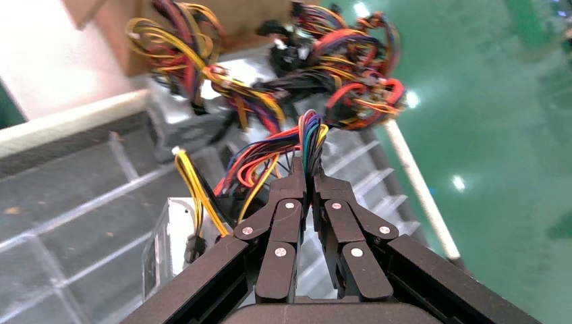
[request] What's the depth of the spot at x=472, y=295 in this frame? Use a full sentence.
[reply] From the lens, the spot at x=472, y=295 is about 7.3 cm away.
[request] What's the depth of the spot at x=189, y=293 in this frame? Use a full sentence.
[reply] From the lens, the spot at x=189, y=293 is about 7.5 cm away.
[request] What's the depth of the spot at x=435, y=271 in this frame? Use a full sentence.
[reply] From the lens, the spot at x=435, y=271 is about 8.1 cm away.
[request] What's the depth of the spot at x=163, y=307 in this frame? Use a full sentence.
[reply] From the lens, the spot at x=163, y=307 is about 7.1 cm away.
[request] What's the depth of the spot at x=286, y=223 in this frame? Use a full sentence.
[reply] From the lens, the spot at x=286, y=223 is about 10.3 cm away.
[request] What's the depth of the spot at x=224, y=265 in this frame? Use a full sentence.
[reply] From the lens, the spot at x=224, y=265 is about 8.5 cm away.
